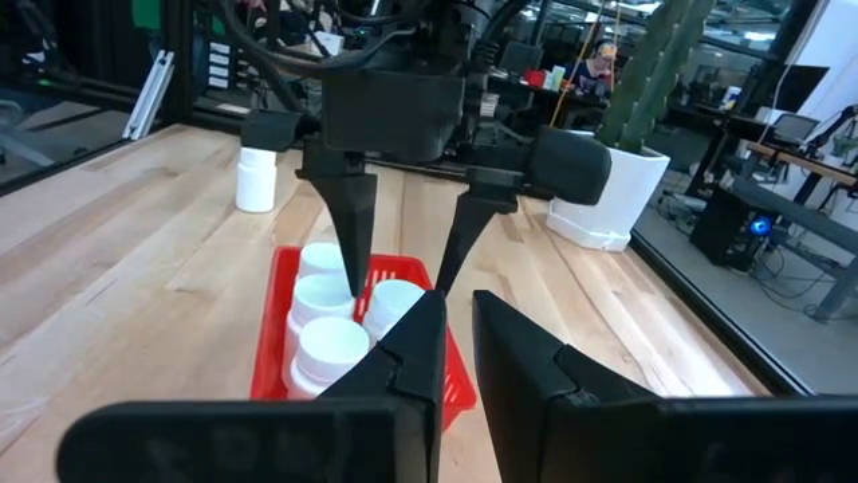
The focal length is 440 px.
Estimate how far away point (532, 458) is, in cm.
6.8
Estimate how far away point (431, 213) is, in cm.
60.7
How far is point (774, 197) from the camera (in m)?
2.771
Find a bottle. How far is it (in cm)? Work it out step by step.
Location: (258, 168)
Opposite edges: (238, 179), (275, 181)
Size in the image = √((275 - 238)² + (181 - 179)²) = 37 px
Actual size ≈ 3.9 cm
Distance from the camera = focal length × actual size / size in the image = 440 × 3.9 / 37 = 46.4 cm
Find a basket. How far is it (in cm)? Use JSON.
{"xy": [389, 267], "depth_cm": 35.2}
